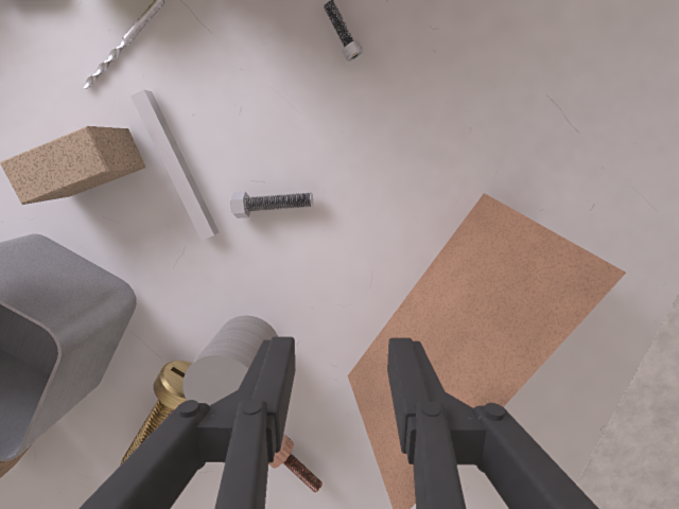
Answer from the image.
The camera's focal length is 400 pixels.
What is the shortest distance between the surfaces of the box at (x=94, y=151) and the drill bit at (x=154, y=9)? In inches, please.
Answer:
1
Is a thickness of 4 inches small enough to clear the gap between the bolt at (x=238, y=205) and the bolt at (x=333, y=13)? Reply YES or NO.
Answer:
NO
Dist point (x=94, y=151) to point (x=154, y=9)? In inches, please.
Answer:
3
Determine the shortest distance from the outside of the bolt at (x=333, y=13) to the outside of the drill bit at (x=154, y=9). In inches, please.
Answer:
3
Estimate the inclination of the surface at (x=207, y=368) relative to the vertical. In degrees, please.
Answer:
90
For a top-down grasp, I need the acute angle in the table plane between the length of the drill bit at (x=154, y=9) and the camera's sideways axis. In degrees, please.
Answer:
41
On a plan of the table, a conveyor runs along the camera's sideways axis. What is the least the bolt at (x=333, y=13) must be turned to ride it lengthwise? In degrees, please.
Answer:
60
